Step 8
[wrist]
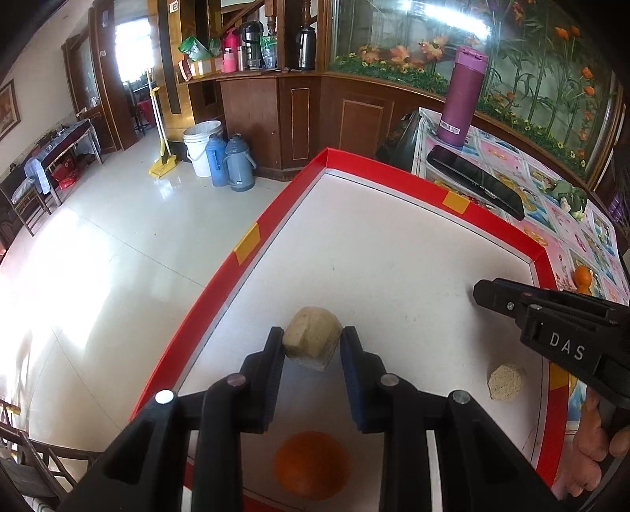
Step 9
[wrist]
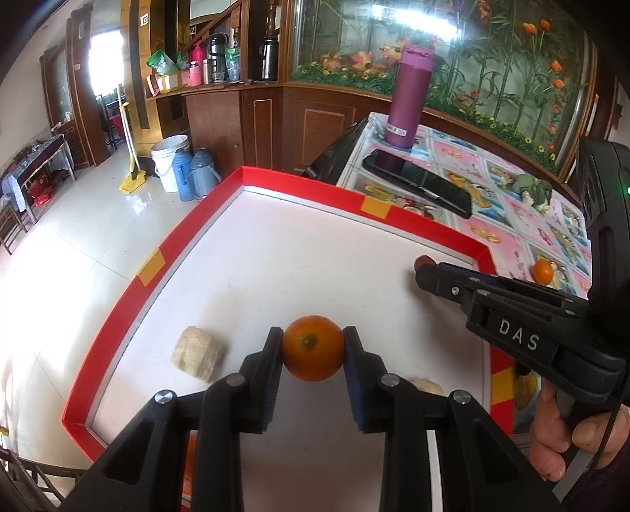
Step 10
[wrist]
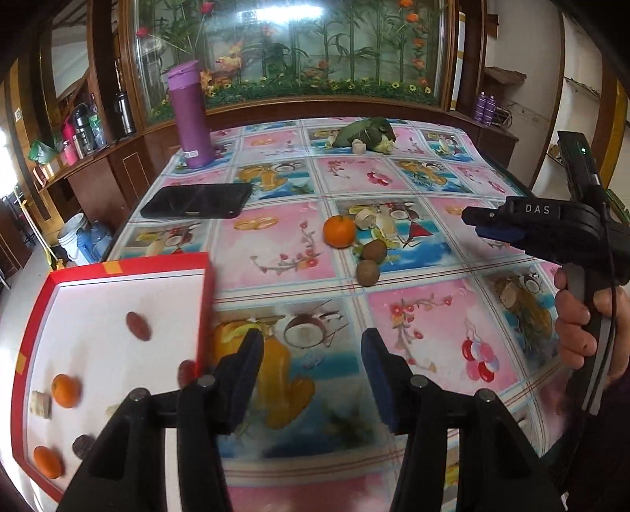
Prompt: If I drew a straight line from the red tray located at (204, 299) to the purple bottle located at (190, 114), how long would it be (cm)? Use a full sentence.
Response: The direct distance between the red tray located at (204, 299) and the purple bottle located at (190, 114) works out to 37.2 centimetres.

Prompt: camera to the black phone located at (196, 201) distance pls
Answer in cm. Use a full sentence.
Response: The image puts the black phone located at (196, 201) at a depth of 30.4 centimetres.

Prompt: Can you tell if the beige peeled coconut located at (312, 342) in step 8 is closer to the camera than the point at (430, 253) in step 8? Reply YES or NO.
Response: YES

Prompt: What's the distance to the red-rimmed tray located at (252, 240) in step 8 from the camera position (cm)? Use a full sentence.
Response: The red-rimmed tray located at (252, 240) in step 8 appears at a camera distance of 14.2 centimetres.

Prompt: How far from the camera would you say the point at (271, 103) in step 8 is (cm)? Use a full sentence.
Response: The distance between the camera and the point at (271, 103) in step 8 comes out to 110.2 centimetres.

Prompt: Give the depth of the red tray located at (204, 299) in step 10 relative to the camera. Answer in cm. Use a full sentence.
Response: The depth of the red tray located at (204, 299) in step 10 is 18.3 centimetres.

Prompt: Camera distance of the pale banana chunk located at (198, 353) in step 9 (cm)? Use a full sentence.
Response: The camera sees the pale banana chunk located at (198, 353) in step 9 at a depth of 10.9 centimetres.

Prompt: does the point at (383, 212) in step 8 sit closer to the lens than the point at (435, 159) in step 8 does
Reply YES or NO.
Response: YES

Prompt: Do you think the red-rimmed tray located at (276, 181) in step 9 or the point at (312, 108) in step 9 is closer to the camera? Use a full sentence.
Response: Of the point at (312, 108) in step 9 and the red-rimmed tray located at (276, 181) in step 9, the one nearer the lens is the red-rimmed tray located at (276, 181) in step 9.

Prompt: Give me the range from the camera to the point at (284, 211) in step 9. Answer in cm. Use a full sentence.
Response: The distance between the camera and the point at (284, 211) in step 9 comes out to 21.8 centimetres.

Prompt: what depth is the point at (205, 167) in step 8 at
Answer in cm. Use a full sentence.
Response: The z-distance from the camera to the point at (205, 167) in step 8 is 149.8 centimetres.

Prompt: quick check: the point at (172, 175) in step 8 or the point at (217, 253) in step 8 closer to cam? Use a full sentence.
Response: Of the point at (217, 253) in step 8 and the point at (172, 175) in step 8, the one nearer the lens is the point at (217, 253) in step 8.

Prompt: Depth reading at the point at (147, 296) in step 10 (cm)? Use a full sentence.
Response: The point at (147, 296) in step 10 has a depth from the camera of 20.2 centimetres.

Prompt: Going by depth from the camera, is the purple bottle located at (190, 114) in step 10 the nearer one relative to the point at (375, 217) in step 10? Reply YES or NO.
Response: NO

